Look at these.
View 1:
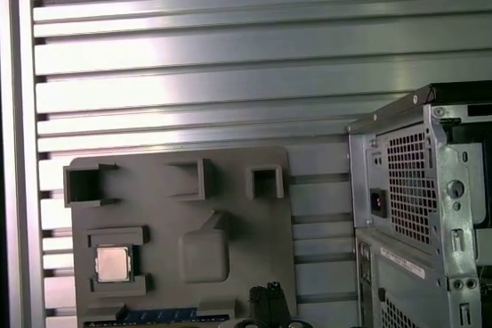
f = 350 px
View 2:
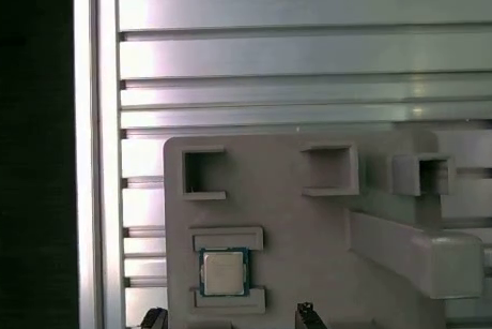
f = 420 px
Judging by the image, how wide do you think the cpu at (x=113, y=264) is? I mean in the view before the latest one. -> Maybe 3 cm.
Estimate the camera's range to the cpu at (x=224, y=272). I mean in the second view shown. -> Depth: 32 cm.
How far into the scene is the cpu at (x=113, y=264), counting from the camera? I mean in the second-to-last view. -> The cpu at (x=113, y=264) sits about 34 cm away.
